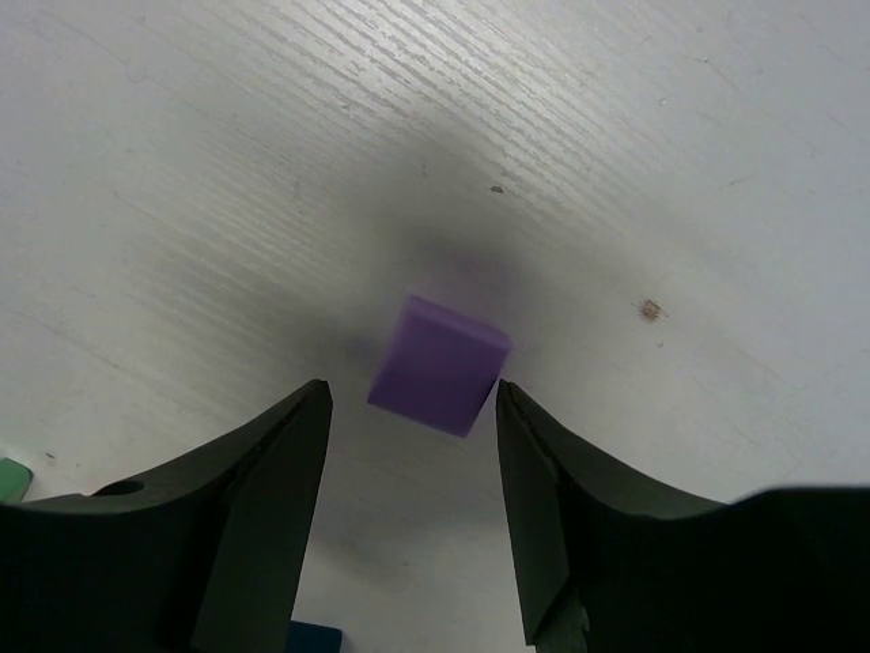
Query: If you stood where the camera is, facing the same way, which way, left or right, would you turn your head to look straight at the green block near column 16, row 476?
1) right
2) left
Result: 2)
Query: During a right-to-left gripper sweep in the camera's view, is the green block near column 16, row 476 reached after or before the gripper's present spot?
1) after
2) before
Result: 1)
